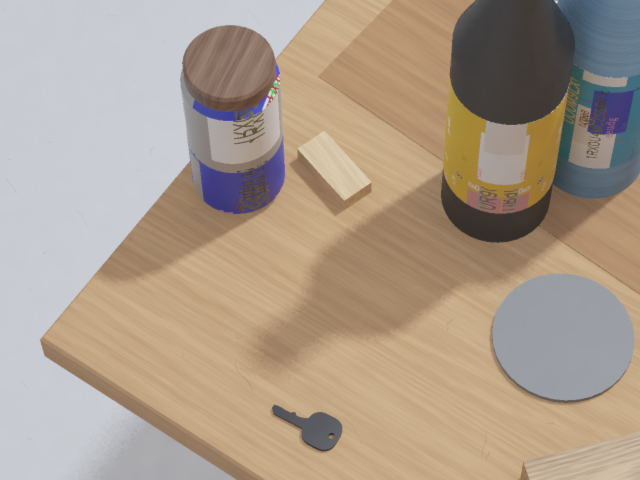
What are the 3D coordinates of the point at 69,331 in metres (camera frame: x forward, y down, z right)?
(1.408, 0.062, -0.169)

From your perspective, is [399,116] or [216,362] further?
[399,116]

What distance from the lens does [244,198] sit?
1.427m

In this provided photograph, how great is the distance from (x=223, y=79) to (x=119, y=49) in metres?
1.289

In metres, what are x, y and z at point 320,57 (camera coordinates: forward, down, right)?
(1.515, -0.132, 0.000)

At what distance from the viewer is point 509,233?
142.7 cm

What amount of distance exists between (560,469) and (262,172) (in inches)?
11.11

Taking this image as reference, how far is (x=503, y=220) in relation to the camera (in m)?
1.410

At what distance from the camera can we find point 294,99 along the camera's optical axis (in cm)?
149.7

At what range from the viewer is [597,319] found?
1.403 metres

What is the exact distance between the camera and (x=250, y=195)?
4.676ft

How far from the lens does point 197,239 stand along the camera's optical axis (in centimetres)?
144.2

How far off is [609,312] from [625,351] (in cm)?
3.1

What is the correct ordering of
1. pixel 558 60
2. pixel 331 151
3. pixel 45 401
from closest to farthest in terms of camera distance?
pixel 558 60
pixel 331 151
pixel 45 401

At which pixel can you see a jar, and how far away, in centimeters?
(233, 118), 134.0 centimeters

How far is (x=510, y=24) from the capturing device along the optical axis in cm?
124.6

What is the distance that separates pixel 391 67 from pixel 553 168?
17.4cm

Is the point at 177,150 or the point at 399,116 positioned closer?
the point at 399,116

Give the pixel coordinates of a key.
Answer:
(314, 428)
